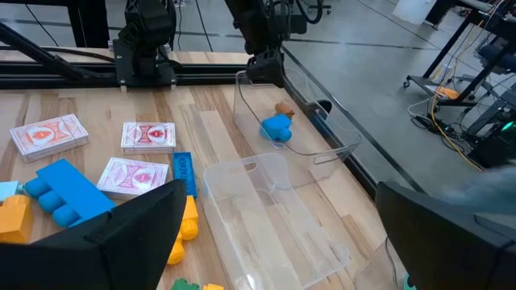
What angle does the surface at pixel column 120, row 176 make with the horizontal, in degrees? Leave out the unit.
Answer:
1
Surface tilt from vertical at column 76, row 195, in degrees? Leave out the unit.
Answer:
89
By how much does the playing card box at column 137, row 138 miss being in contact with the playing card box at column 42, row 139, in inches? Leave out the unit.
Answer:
2.1
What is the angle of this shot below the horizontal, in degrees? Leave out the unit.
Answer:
42
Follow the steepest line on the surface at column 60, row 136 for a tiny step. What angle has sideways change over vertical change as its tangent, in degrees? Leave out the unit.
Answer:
87
